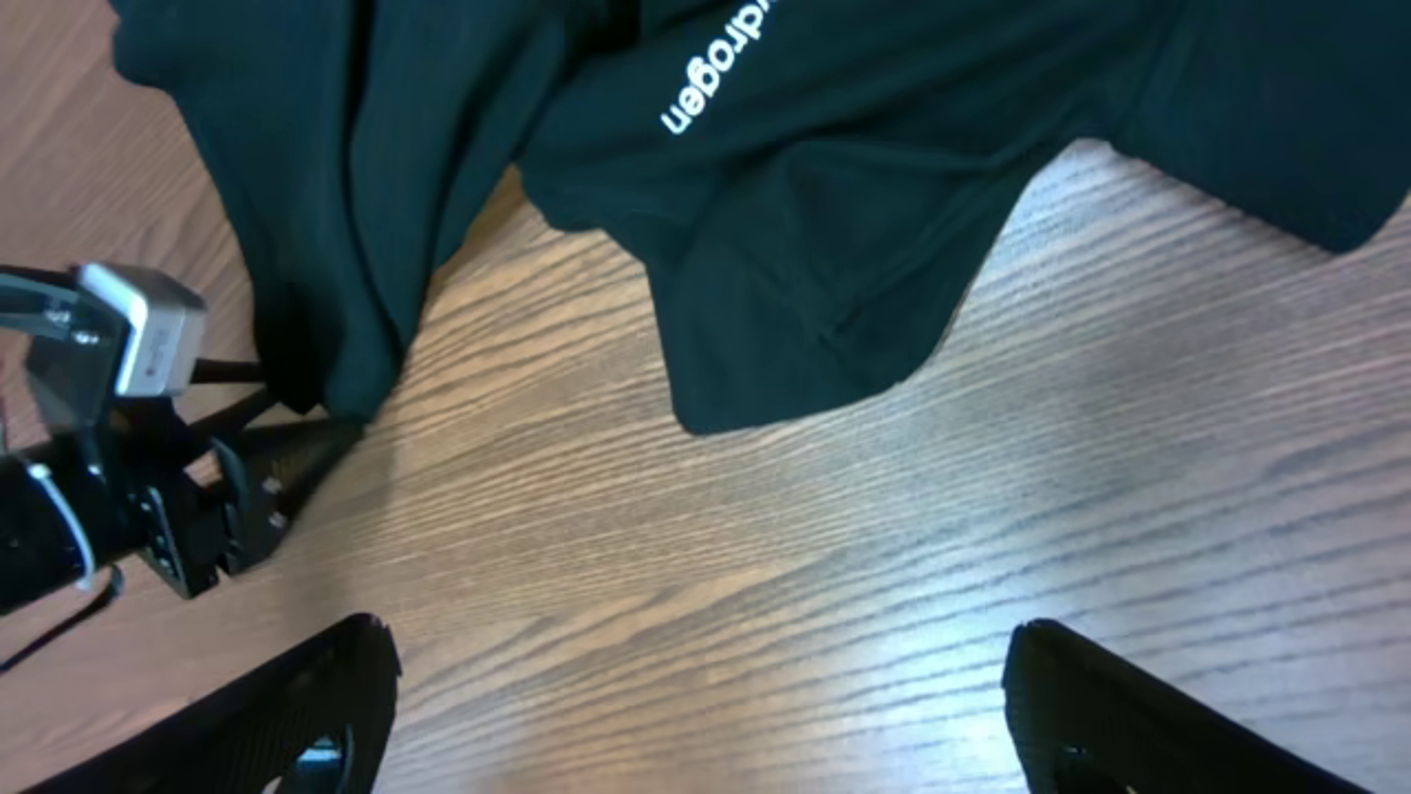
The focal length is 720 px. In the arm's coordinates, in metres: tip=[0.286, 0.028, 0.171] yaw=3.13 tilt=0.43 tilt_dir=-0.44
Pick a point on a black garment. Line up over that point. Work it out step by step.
Black garment: at (801, 144)
Spot straight below the gripper: (894, 381)
Gap right in the image ≈ -0.033 m
Gap up in the image ≈ 0.079 m
Image right, in the arm's axes = (cos(yaw), sin(yaw)) = (cos(3.13), sin(3.13)) = (-1.000, 0.012)
Image up, in the arm's axes = (-sin(yaw), cos(yaw)) = (-0.012, -1.000)
Move = gap right × image right + gap up × image up = -0.033 × (-1.000, 0.012) + 0.079 × (-0.012, -1.000) = (0.032, -0.079) m
Target = tip + move = (0.286, 0.028) + (0.032, -0.079) = (0.318, -0.051) m
Length of the move = √(0.032² + (-0.079)²) = 0.085 m
Lined up before moving (within 0.02 m)? 0.085 ≥ 0.02, so no
